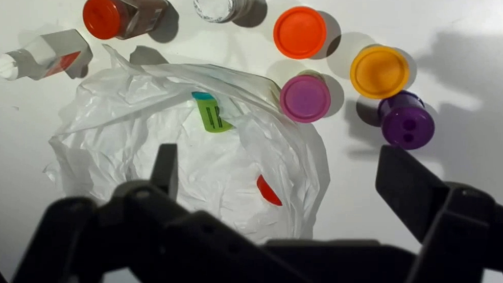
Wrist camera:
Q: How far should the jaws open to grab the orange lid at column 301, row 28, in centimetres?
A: About 5.1 cm, judging by the image.
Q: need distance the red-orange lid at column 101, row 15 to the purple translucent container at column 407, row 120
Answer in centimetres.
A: Around 31.3 cm.
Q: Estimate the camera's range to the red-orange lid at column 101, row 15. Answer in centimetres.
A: Estimated at 37.0 cm.
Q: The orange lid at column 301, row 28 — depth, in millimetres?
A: Roughly 371 mm from the viewpoint.
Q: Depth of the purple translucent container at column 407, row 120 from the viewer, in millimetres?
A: Depth: 355 mm.
